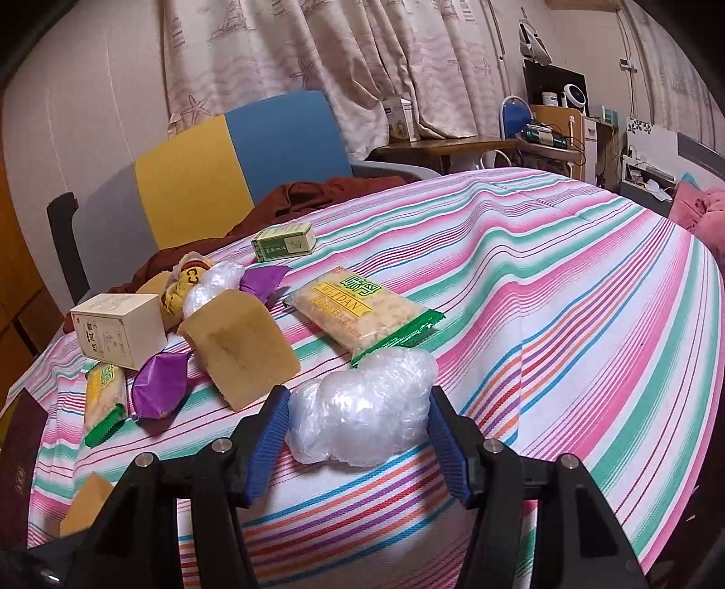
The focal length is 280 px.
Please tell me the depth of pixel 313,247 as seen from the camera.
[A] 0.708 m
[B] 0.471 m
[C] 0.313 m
C
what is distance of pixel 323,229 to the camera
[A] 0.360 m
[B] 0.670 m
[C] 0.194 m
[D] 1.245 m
A
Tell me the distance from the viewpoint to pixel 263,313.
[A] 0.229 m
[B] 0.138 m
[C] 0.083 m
B
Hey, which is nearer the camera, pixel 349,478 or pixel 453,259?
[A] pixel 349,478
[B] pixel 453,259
A
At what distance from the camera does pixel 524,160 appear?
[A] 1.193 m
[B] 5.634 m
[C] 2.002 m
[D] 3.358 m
A
